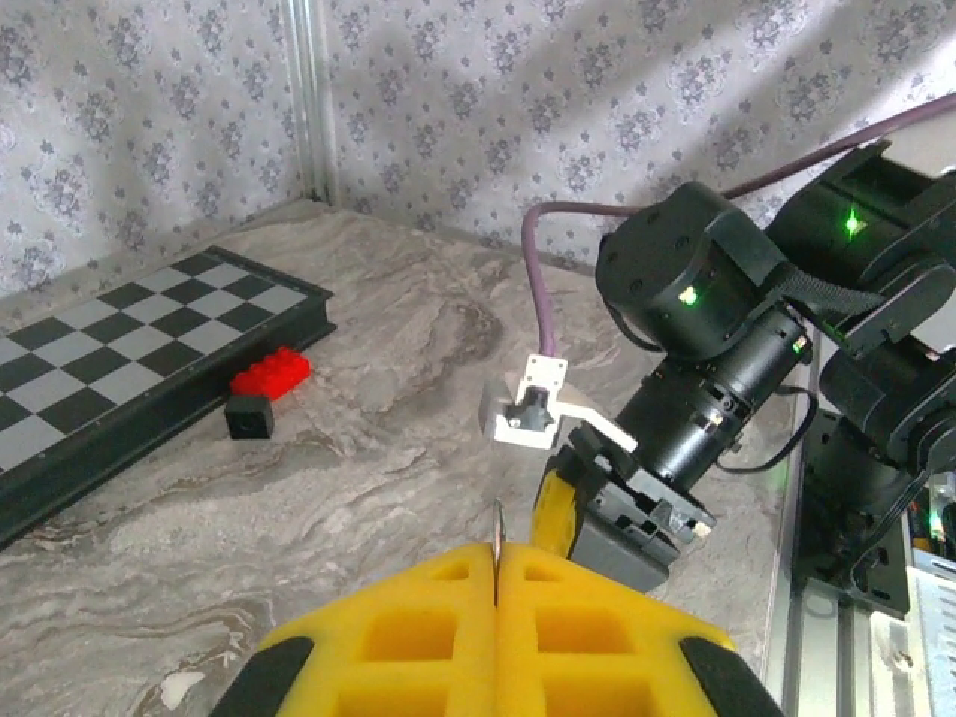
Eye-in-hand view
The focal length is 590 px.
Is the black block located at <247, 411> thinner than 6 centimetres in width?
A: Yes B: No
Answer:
A
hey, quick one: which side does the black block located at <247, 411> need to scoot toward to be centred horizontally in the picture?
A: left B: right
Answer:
B
